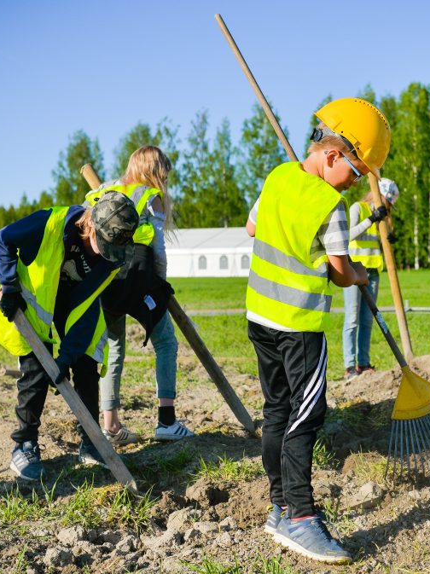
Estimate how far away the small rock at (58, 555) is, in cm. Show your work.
Edges: (43, 556), (73, 556)
Physical span ≈ 12.7 cm
Apparent span = 73 - 43 = 30 px
Focal length ≈ 660 px
Depth = focal length × physical span / apparent span = 660 × 12.7 / 30 = 279.4 cm
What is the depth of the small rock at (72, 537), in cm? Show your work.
Edges: (56, 535), (85, 535)
Physical span ≈ 12.9 cm
Apparent span = 85 - 56 = 29 px
Depth = focal length × physical span / apparent span = 660 × 12.9 / 29 = 293.6 cm
